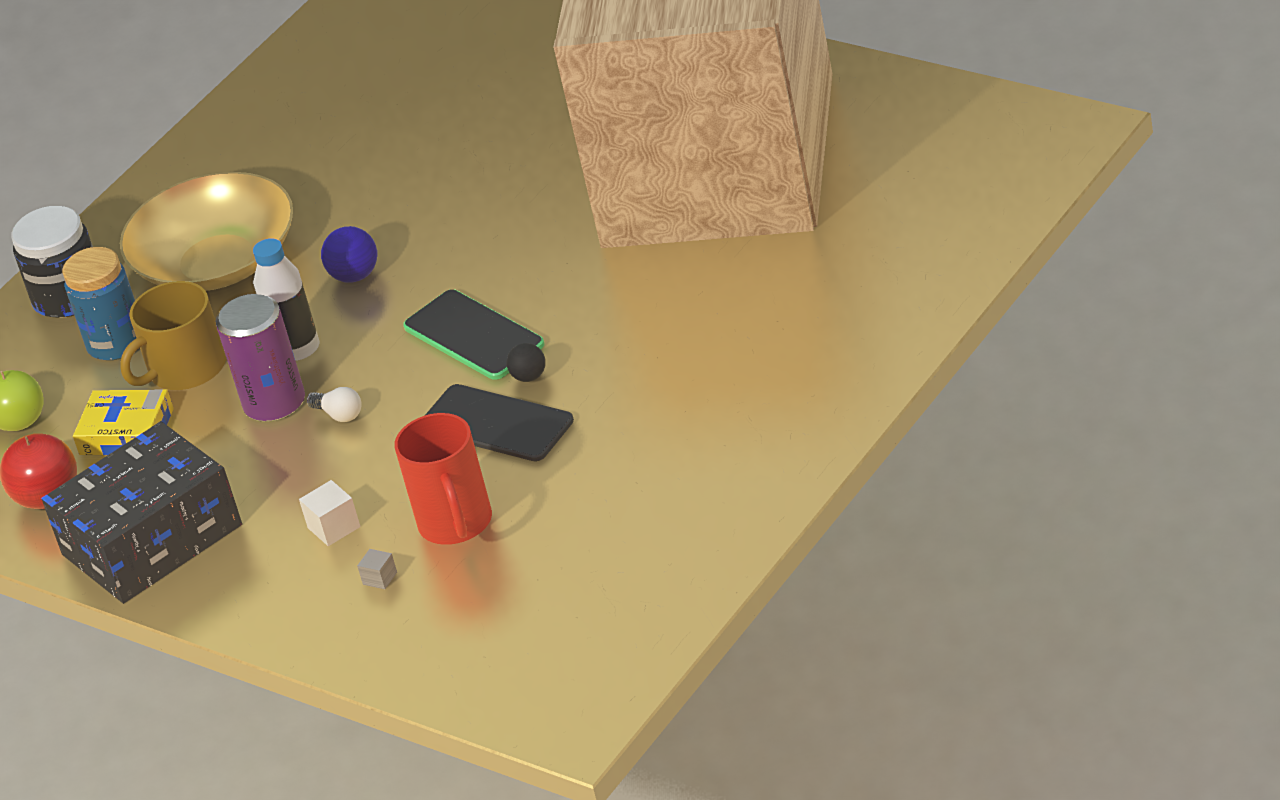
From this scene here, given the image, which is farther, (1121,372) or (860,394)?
(1121,372)

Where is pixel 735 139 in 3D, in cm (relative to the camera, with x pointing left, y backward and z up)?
(-9.8, -414.1, 26.8)

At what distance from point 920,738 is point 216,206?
1.010 m

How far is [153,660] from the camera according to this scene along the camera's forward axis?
16.255ft

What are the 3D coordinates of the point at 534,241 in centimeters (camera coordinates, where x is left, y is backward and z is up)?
(11.2, -428.2, 16.8)

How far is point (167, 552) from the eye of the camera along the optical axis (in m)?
3.960

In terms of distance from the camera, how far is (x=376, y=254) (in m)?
4.267

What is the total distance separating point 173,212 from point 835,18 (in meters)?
1.595

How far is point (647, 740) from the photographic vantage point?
3.704m

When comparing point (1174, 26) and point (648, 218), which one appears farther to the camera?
point (1174, 26)

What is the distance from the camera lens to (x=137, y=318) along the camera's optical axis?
4196 millimetres

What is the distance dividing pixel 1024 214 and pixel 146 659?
137.8 centimetres

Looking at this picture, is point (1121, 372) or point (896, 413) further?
point (1121, 372)

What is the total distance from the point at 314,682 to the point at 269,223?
72.2cm

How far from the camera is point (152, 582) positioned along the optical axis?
3964mm

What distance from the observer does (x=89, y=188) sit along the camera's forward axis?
5.749 meters

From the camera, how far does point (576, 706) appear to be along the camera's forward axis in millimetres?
3727

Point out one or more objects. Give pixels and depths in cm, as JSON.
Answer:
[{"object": "cube", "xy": [329, 513], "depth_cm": 394.4}, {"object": "mug", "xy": [174, 337], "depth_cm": 415.1}]
